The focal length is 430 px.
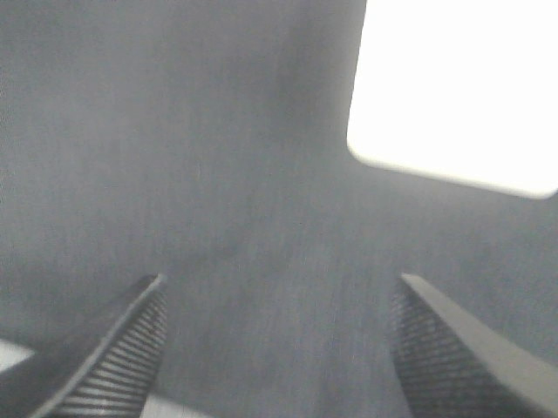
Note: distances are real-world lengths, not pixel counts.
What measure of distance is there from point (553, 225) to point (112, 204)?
1.409 ft

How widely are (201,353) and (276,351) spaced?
0.193 feet

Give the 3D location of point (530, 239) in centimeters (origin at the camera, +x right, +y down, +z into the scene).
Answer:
(24.0, 4.3, 42.1)

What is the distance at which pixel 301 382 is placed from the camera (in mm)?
334

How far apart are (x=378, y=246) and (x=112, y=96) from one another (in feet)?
1.123

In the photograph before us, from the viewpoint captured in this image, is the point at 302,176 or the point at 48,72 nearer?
the point at 302,176

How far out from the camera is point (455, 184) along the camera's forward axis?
1.496 feet

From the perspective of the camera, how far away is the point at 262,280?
0.382m

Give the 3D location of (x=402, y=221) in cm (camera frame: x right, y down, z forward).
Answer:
(12.0, 2.7, 42.6)

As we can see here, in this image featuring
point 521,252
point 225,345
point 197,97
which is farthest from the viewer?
point 197,97

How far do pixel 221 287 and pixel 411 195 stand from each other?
0.213m

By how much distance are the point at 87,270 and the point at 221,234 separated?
11.8cm

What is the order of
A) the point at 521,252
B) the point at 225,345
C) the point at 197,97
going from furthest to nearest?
the point at 197,97 > the point at 521,252 > the point at 225,345

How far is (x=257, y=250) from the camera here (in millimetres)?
399

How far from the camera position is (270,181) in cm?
44.7

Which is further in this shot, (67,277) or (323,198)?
(323,198)

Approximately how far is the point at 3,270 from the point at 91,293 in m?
0.080

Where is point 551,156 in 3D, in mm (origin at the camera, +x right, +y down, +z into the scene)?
(241, -33, 390)

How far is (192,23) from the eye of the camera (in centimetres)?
59.6

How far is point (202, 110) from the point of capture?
50.2cm

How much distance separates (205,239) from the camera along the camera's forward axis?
403 millimetres

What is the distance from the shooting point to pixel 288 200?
434 mm

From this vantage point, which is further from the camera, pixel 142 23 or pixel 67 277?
pixel 142 23
